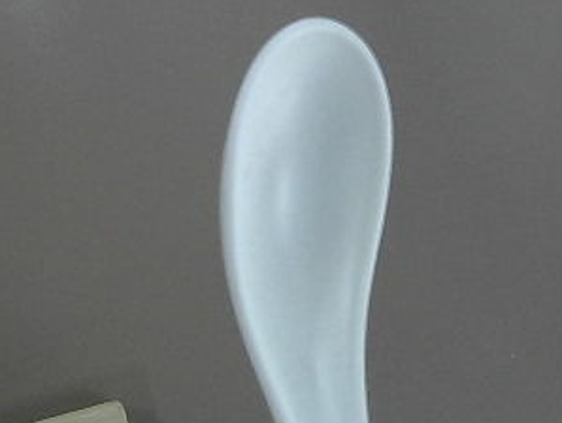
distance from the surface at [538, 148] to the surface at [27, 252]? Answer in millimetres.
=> approx. 248 mm
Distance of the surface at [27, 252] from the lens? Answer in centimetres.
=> approx. 35.9 cm
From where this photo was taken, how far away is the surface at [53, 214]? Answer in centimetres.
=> approx. 36.6 cm
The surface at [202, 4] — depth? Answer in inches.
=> approx. 16.0 in
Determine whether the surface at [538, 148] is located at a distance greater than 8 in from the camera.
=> yes
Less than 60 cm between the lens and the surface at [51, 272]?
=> yes
